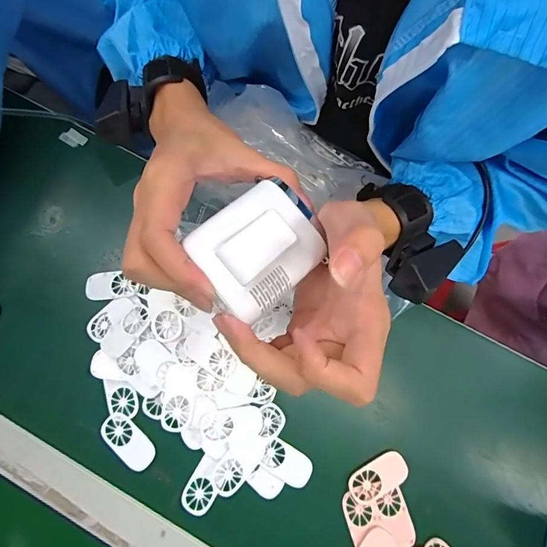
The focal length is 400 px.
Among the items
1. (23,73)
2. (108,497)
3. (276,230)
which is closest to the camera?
(276,230)

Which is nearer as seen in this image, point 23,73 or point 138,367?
point 138,367

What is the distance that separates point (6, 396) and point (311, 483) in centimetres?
31.3

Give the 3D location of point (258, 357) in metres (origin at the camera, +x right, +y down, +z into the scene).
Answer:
(-0.009, 0.044, 0.224)

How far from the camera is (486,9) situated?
6.94 inches

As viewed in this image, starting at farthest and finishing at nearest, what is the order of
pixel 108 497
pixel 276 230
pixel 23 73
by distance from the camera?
pixel 23 73 > pixel 108 497 > pixel 276 230

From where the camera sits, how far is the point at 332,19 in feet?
0.839

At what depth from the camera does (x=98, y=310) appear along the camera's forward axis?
1.381 ft

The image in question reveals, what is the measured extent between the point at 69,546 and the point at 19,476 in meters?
0.107

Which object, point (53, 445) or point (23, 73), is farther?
point (23, 73)

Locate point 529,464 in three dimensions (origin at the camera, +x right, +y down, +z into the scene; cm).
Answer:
(24.8, 18.0, 42.0)

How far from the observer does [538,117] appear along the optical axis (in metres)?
0.218

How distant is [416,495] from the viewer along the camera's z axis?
40.9cm

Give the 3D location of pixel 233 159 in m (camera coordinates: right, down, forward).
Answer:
(-0.028, -0.081, 0.265)

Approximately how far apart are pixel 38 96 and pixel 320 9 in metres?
0.581

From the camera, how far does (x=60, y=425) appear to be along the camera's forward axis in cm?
41.3

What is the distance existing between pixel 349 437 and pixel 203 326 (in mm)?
179

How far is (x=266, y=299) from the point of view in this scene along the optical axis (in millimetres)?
237

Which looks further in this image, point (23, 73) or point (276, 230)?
point (23, 73)

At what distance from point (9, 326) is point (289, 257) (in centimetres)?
34.6

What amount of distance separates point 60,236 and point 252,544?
0.362m

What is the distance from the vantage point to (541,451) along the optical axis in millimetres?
426

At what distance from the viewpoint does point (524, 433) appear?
43.1 centimetres
